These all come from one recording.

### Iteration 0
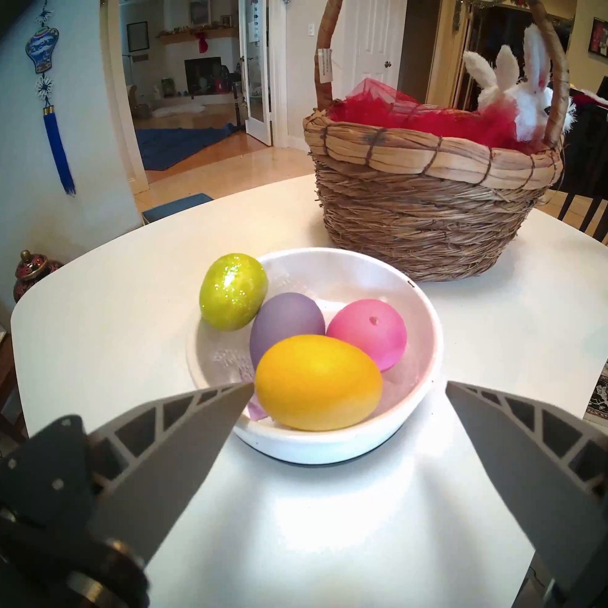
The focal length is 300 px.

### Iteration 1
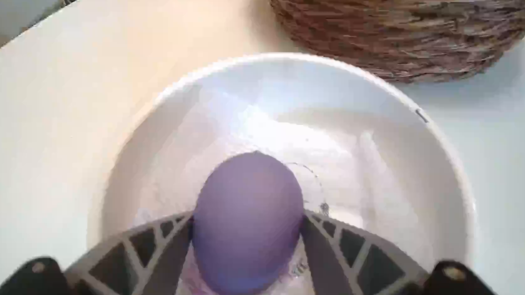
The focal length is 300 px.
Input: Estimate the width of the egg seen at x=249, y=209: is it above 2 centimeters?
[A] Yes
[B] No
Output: A
